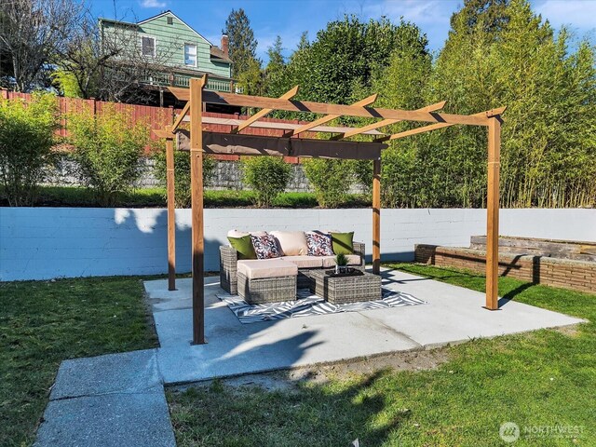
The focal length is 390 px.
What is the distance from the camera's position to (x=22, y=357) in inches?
115

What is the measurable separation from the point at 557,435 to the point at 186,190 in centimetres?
666

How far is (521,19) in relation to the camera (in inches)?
334

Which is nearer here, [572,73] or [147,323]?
[147,323]

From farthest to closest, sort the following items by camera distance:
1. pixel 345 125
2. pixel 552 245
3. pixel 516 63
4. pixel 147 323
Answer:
pixel 345 125 → pixel 516 63 → pixel 552 245 → pixel 147 323

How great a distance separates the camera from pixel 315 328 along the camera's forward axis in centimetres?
372

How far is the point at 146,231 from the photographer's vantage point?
21.5 ft

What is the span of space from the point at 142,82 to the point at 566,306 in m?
13.9

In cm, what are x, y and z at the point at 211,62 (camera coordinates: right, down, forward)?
(-407, -760, 1861)

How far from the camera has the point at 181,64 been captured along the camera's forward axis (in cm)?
1692

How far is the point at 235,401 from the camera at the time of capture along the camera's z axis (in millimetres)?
2338

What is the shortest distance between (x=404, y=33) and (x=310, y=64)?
13.9 ft

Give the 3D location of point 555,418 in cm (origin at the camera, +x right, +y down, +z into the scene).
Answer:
(142, 108, 218)

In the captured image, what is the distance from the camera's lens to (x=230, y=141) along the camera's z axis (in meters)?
5.29

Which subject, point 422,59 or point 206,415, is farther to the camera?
point 422,59

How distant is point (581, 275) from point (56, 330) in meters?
6.37

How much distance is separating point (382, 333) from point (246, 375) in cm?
140

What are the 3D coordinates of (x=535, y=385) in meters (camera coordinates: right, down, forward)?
(1.55, 1.05, 2.57)

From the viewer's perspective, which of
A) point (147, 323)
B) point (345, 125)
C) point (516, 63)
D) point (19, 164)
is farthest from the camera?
point (345, 125)

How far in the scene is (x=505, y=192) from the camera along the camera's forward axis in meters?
9.77

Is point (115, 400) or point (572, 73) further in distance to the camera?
point (572, 73)

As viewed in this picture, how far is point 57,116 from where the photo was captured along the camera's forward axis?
6312 mm

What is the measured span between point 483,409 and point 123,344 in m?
2.67
